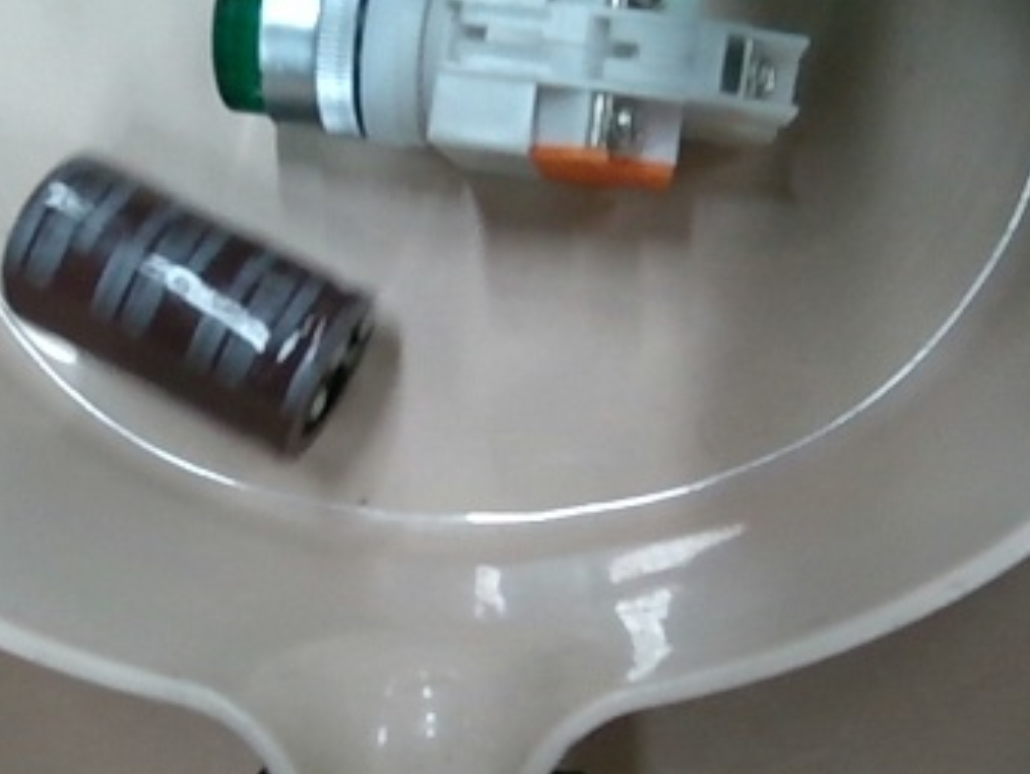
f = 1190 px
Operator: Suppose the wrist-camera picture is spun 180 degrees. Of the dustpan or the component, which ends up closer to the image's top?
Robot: the dustpan
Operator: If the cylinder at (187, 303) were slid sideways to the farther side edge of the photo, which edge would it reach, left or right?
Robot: right
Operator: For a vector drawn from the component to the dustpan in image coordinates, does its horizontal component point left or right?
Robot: right
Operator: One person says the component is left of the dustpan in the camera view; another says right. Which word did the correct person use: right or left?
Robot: left
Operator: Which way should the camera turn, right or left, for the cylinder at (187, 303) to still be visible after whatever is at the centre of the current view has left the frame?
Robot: left
